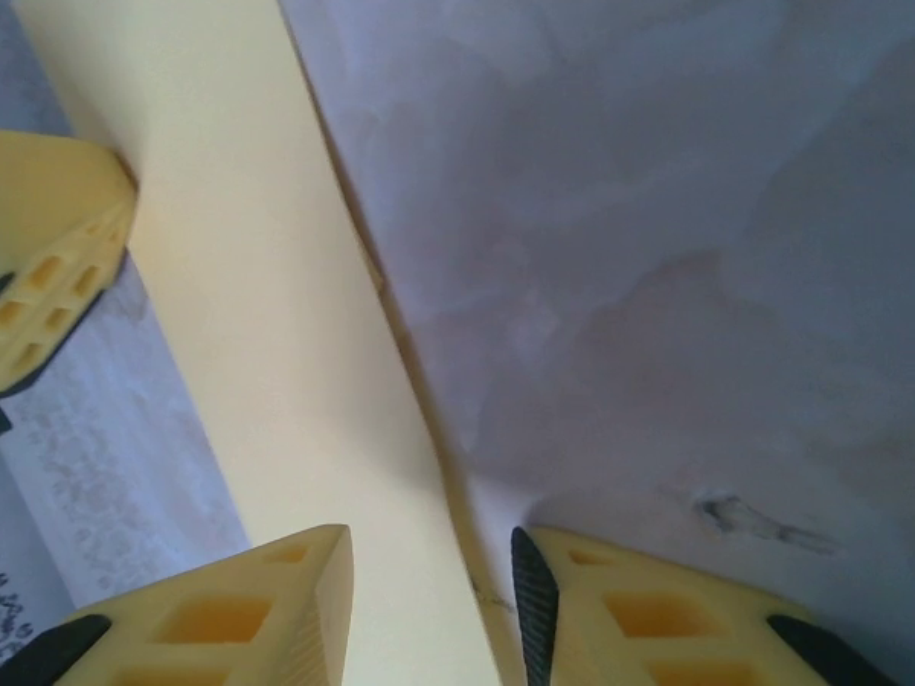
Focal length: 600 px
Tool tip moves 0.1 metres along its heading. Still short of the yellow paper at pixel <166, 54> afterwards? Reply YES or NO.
NO

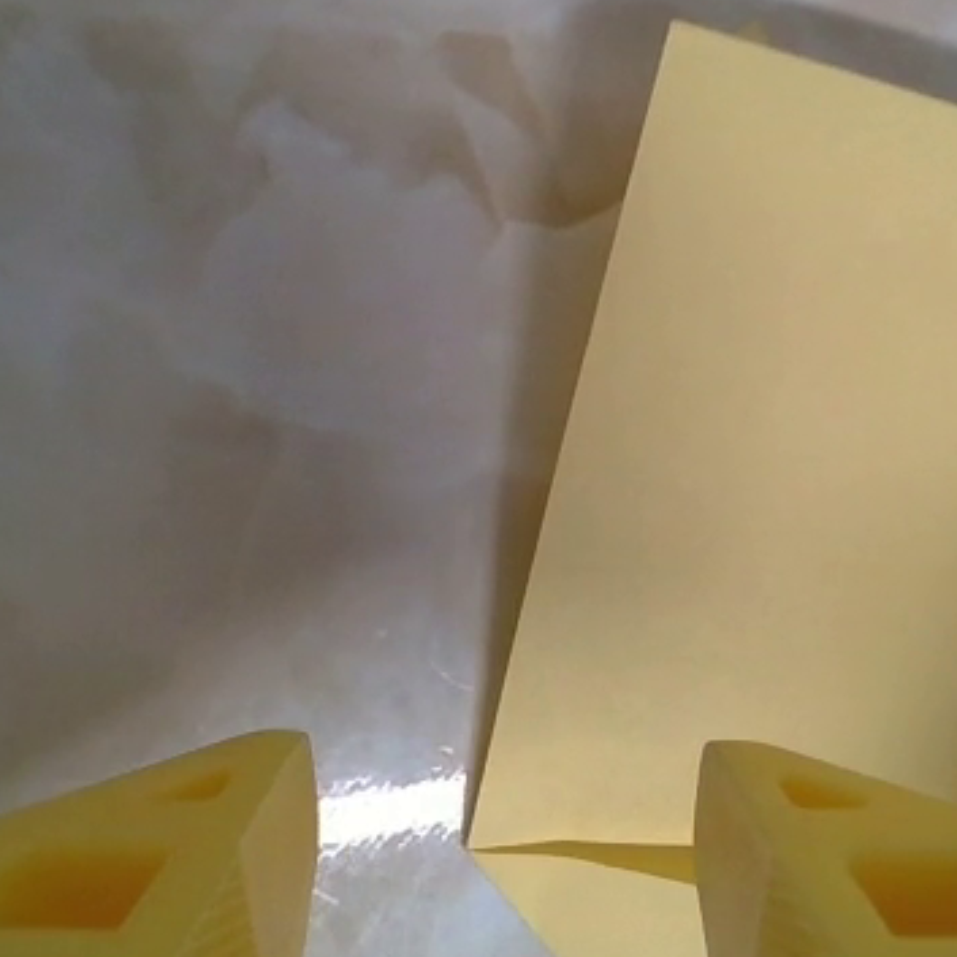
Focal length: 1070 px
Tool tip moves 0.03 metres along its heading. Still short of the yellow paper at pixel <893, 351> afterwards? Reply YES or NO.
YES

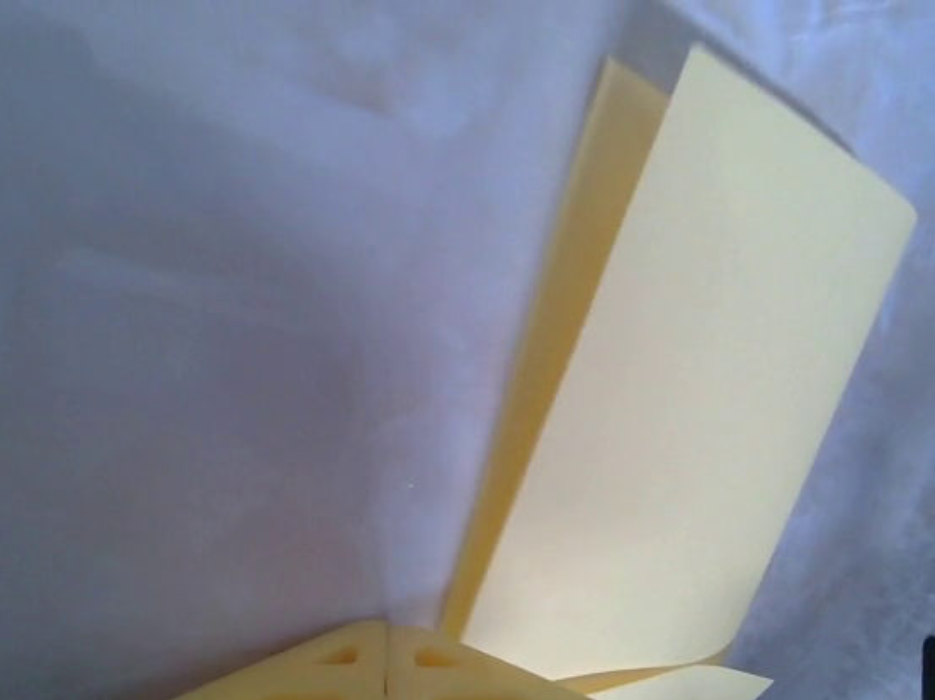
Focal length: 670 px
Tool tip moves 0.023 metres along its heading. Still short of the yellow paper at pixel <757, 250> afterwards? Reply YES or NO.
YES

